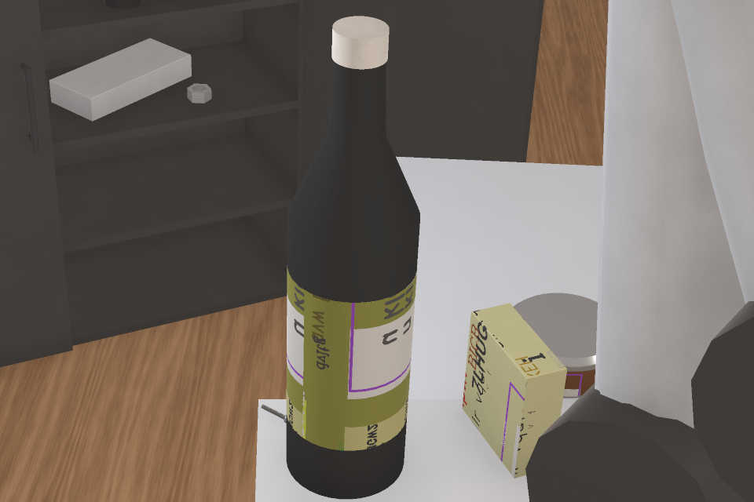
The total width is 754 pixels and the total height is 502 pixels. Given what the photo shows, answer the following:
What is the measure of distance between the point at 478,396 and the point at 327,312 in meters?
0.167

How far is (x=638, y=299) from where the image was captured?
0.588 m

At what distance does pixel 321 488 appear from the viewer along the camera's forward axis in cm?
86.5

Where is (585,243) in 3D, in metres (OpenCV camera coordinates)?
(0.169, -0.006, 1.129)

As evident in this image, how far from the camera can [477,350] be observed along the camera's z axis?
90.2 centimetres

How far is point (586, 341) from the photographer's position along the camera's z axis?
95.6cm

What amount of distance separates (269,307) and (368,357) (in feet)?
4.912

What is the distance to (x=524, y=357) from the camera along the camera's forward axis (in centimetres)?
86.1

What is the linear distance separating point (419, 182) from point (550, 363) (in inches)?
14.74

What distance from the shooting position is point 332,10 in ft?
6.628

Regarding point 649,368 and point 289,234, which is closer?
point 649,368

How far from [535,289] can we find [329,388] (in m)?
0.297

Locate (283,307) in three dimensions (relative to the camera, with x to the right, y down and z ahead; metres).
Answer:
(-0.153, 0.093, 2.297)

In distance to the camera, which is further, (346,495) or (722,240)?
(346,495)

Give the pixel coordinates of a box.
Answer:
(510, 384)

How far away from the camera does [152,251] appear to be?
7.861ft

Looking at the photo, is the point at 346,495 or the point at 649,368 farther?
the point at 346,495

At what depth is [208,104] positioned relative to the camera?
210.8 centimetres
